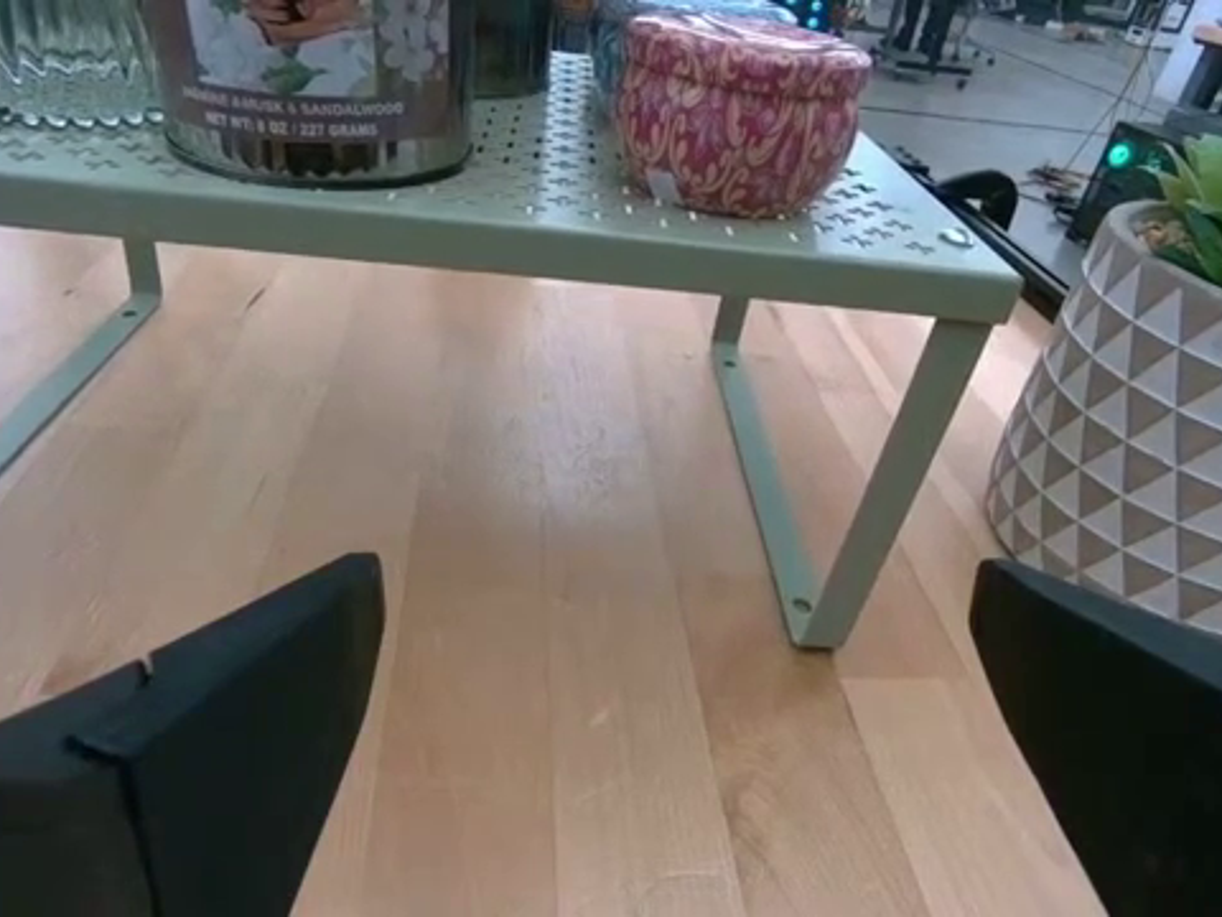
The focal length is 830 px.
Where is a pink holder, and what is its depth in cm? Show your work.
Pixel: (734, 115)
Edge pixels: (619, 99), (853, 134)
Size in the image = √((853 − 619)² + (134 − 99)²) = 237 px
Actual size ≈ 5.7 cm
Depth = focal length × actual size / size in the image = 830 × 5.7 / 237 = 20.0 cm
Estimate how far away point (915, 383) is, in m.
0.21
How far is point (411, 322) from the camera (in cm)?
42.1
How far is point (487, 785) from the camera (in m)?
0.22
